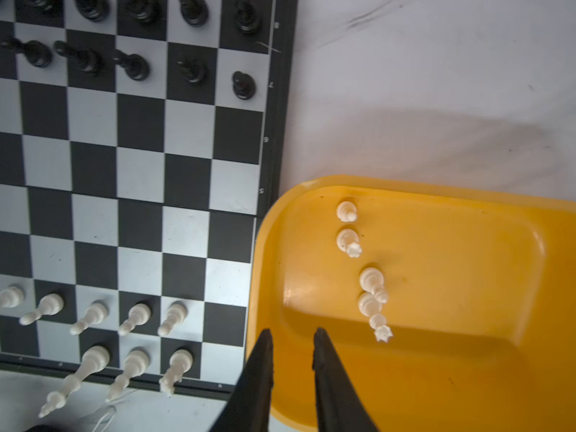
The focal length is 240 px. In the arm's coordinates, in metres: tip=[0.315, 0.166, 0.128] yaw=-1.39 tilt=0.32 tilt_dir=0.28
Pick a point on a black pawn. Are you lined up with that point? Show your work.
Black pawn: pixel (37, 53)
Going straight down, the gripper lands at: (292, 246)
Gap right in the image ≈ -0.173 m
Gap up in the image ≈ 0.134 m
Image right, in the arm's axes = (cos(yaw), sin(yaw)) = (cos(-1.39), sin(-1.39)) = (0.180, -0.984)
Image up, in the arm's axes = (-sin(yaw), cos(yaw)) = (0.984, 0.180)
Move = gap right × image right + gap up × image up = -0.173 × (0.180, -0.984) + 0.134 × (0.984, 0.180) = (0.101, 0.194) m
New position = tip + move = (0.315, 0.166) + (0.101, 0.194) = (0.416, 0.360) m
Length of the move = √(0.101² + 0.194²) = 0.219 m
Lined up (within 0.02 m)? 0.219 ≥ 0.02, so no
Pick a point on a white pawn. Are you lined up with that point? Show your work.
White pawn: pixel (51, 303)
Going straight down, the gripper lands at: (292, 246)
Gap right in the image ≈ -0.194 m
Gap up in the image ≈ -0.039 m
Image right, in the arm's axes = (cos(yaw), sin(yaw)) = (cos(-1.39), sin(-1.39)) = (0.180, -0.984)
Image up, in the arm's axes = (-sin(yaw), cos(yaw)) = (0.984, 0.180)
Move = gap right × image right + gap up × image up = -0.194 × (0.180, -0.984) + (-0.039) × (0.984, 0.180) = (-0.073, 0.184) m
New position = tip + move = (0.315, 0.166) + (-0.073, 0.184) = (0.242, 0.350) m
Length of the move = √((-0.073)² + 0.184²) = 0.198 m
Lined up (within 0.02 m)? 0.198 ≥ 0.02, so no
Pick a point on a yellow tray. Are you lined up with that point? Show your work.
Yellow tray: pixel (514, 311)
Going straight down, the gripper lands at: (292, 246)
Gap right in the image ≈ 0.194 m
Gap up in the image ≈ -0.054 m
Image right, in the arm's axes = (cos(yaw), sin(yaw)) = (cos(-1.39), sin(-1.39)) = (0.180, -0.984)
Image up, in the arm's axes = (-sin(yaw), cos(yaw)) = (0.984, 0.180)
Move = gap right × image right + gap up × image up = 0.194 × (0.180, -0.984) + (-0.054) × (0.984, 0.180) = (-0.018, -0.201) m
New position = tip + move = (0.315, 0.166) + (-0.018, -0.201) = (0.297, -0.035) m
Length of the move = √((-0.018)² + (-0.201)²) = 0.202 m
Lined up (within 0.02 m)? 0.202 ≥ 0.02, so no
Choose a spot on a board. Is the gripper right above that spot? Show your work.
Board: pixel (116, 177)
Going straight down, the gripper lands at: (292, 246)
Gap right in the image ≈ -0.133 m
Gap up in the image ≈ 0.056 m
Image right, in the arm's axes = (cos(yaw), sin(yaw)) = (cos(-1.39), sin(-1.39)) = (0.180, -0.984)
Image up, in the arm's axes = (-sin(yaw), cos(yaw)) = (0.984, 0.180)
Move = gap right × image right + gap up × image up = -0.133 × (0.180, -0.984) + 0.056 × (0.984, 0.180) = (0.031, 0.141) m
New position = tip + move = (0.315, 0.166) + (0.031, 0.141) = (0.346, 0.307) m
Length of the move = √(0.031² + 0.141²) = 0.144 m
Lined up (within 0.02 m)? 0.144 ≥ 0.02, so no
